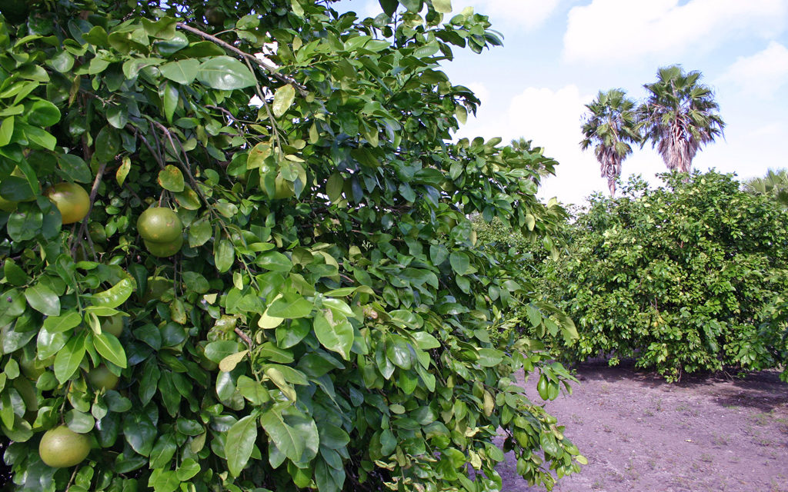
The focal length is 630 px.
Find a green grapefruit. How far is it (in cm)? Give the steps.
Position in the image: (63, 447)
Edge pixels: (38, 449), (90, 447)
Apparent size = √((90 − 38)² + (449 − 447)²) = 52 px
Actual size ≈ 10.5 cm
Distance = focal length × actual size ÷ apparent size = 630 × 10.5 ÷ 52 = 127.2 cm
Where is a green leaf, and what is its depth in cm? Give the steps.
Position in the image: (240, 443)
Edge pixels: (232, 473), (248, 415)
Apparent size = √((248 − 232)² + (473 − 415)²) = 60 px
Actual size ≈ 11.4 cm
Distance = focal length × actual size ÷ apparent size = 630 × 11.4 ÷ 60 = 119.7 cm
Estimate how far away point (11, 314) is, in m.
1.197
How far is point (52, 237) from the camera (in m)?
1.285
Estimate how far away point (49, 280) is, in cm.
122.0
